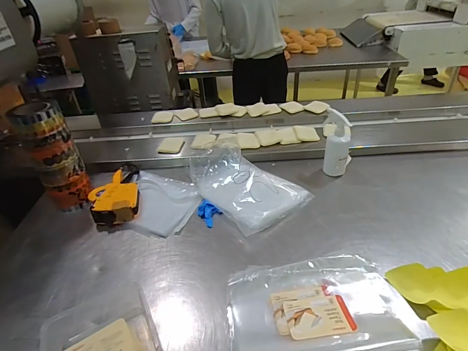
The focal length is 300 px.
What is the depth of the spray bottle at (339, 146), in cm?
98.9
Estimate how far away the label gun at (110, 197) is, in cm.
96.5
